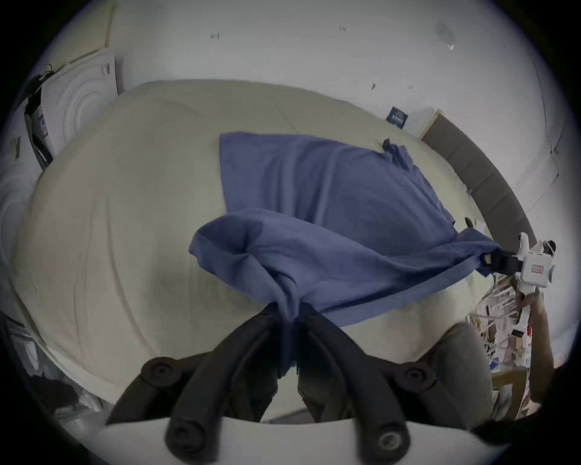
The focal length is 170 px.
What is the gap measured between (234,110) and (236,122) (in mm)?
87

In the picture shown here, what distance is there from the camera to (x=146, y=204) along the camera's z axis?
17.0 centimetres

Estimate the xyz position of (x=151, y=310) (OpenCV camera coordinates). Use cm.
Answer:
(-13.4, 7.5, 11.8)

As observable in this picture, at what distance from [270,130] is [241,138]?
87 mm

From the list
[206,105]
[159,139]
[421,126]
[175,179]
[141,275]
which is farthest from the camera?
[421,126]

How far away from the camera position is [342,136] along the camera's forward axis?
0.410 metres

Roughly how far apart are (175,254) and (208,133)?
25.3 cm

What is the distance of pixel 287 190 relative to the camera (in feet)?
0.731

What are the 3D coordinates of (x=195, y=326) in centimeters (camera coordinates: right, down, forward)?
(-8.7, 8.5, 12.6)

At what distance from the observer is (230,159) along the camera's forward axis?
0.239 m

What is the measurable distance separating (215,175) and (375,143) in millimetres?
504

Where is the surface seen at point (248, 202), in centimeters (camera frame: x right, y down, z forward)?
(-5.3, -3.9, 20.8)

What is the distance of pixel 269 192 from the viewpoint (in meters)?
0.220

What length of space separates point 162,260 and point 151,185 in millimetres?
122

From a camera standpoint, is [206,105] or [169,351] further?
[206,105]

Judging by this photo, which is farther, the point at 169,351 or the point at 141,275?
the point at 141,275

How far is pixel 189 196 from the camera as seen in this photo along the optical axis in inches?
7.64

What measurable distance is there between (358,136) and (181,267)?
0.562 m

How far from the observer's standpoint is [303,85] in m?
0.752

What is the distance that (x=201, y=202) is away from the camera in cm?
19.4

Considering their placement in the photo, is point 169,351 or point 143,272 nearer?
point 169,351

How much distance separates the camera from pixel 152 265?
140 mm

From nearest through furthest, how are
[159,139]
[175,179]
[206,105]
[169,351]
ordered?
[169,351]
[175,179]
[159,139]
[206,105]
